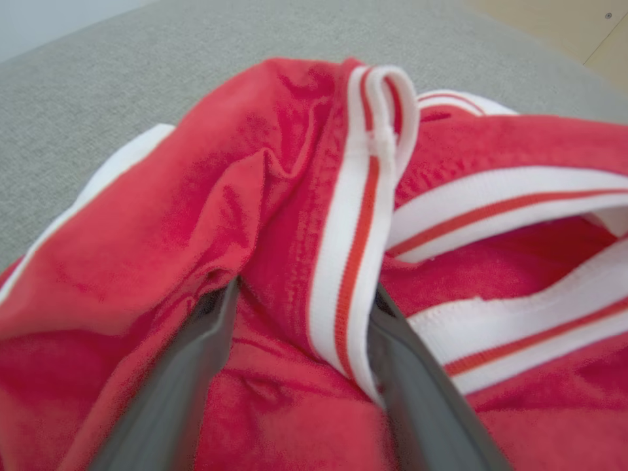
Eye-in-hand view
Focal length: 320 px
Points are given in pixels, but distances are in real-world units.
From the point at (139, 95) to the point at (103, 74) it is 0.037 meters.
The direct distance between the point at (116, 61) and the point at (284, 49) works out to 0.113 meters.
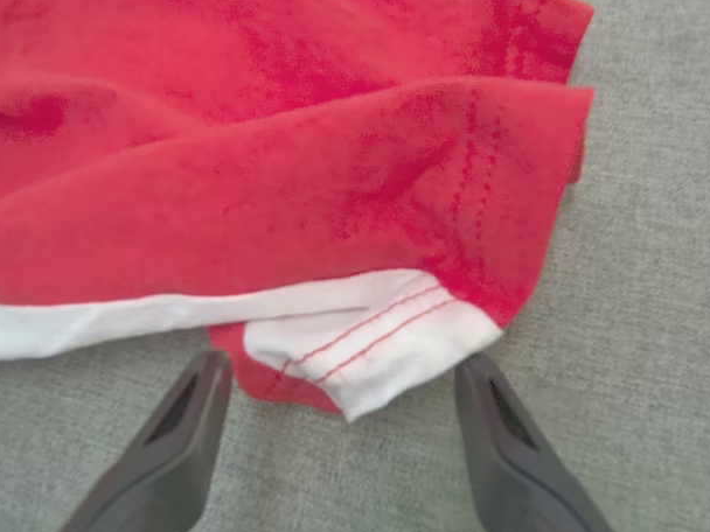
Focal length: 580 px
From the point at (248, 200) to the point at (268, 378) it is 0.034 meters.
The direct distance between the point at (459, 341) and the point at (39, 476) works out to 0.092 meters.
